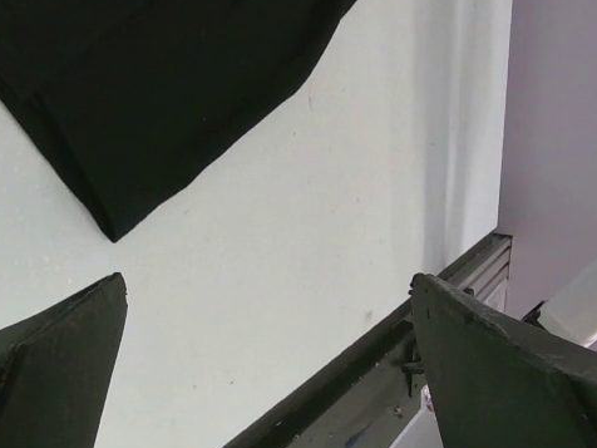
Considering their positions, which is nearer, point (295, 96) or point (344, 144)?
point (295, 96)

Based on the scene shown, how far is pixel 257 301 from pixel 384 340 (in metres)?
0.227

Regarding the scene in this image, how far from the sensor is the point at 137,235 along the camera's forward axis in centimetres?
24.9

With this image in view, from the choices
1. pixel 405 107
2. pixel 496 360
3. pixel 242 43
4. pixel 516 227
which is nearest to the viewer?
pixel 496 360

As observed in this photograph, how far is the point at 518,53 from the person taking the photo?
76.9 cm

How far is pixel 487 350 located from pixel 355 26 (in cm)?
34.1

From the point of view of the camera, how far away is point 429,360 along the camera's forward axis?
0.135 m

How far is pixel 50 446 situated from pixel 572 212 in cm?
84.8

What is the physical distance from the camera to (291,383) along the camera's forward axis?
38.4 centimetres

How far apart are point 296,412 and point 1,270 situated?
27.7cm

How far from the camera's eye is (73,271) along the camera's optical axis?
223 millimetres

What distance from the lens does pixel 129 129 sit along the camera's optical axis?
0.230m

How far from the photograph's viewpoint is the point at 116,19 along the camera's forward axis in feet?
0.699

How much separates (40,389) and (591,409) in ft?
0.306

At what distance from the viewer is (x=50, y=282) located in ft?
0.703

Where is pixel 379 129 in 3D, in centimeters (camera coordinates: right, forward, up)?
(7.1, 44.0, 8.4)

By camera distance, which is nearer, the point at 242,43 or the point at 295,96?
the point at 242,43

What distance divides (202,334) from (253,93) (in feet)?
0.492

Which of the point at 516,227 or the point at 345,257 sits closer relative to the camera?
the point at 345,257

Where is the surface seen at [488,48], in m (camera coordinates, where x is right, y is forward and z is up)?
(0.245, 0.644, 0.228)

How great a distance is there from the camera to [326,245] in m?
0.397

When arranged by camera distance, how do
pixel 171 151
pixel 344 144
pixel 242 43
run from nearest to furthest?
pixel 171 151
pixel 242 43
pixel 344 144

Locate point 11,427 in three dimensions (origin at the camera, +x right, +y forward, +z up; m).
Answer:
(-0.050, 0.081, -0.035)
